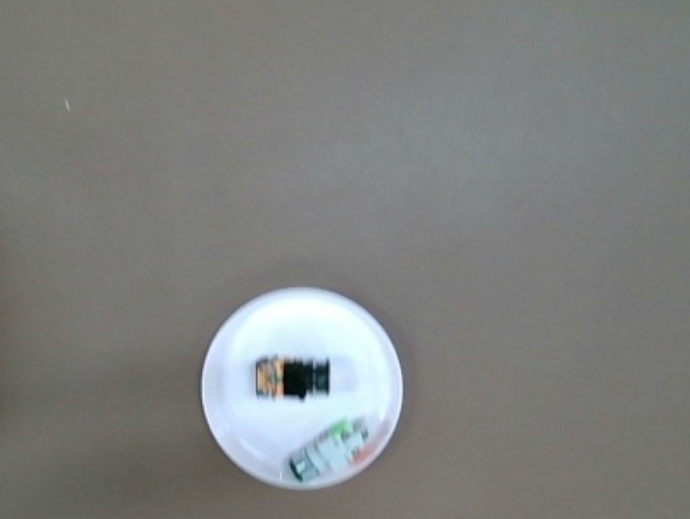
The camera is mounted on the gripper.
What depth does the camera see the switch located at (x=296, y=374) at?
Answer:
Its depth is about 24 in.
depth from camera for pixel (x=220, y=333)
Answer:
That's 24 in.
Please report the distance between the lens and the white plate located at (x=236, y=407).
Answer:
Estimated at 24 in.
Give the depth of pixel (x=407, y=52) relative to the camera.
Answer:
About 24 in.
